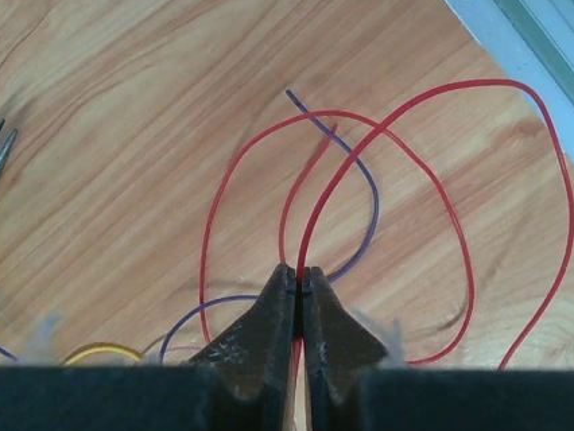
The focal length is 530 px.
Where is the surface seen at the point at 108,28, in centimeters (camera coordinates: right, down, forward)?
(-7.6, -7.9, 22.3)

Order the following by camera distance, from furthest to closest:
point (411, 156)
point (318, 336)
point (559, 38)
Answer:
point (559, 38), point (411, 156), point (318, 336)

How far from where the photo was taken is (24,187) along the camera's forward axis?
9.28 inches

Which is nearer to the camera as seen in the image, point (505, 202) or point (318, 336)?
point (318, 336)

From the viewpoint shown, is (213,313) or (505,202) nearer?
(505,202)

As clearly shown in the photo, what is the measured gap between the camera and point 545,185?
0.209 m

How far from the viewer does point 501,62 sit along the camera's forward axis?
220 millimetres

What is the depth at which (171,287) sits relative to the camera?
233 millimetres

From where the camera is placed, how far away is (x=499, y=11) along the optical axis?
0.223 meters

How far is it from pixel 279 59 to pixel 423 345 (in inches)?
5.31

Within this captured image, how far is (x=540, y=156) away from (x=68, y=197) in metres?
0.202

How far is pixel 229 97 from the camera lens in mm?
220

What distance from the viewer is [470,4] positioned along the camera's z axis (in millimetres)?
221

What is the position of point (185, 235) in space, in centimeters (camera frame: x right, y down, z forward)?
(-4.4, 0.8, 23.0)

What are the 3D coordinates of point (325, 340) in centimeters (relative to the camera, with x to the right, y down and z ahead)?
(0.7, 2.2, 9.1)

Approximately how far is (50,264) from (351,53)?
16.1 centimetres

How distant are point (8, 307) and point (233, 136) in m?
0.131

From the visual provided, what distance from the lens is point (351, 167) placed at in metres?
0.218

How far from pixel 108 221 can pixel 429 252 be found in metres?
0.139

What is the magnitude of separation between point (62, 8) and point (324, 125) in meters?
0.123

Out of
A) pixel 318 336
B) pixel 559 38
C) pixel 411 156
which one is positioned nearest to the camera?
pixel 318 336

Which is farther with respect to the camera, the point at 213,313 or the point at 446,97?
the point at 213,313

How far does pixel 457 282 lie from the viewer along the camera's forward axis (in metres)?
0.218
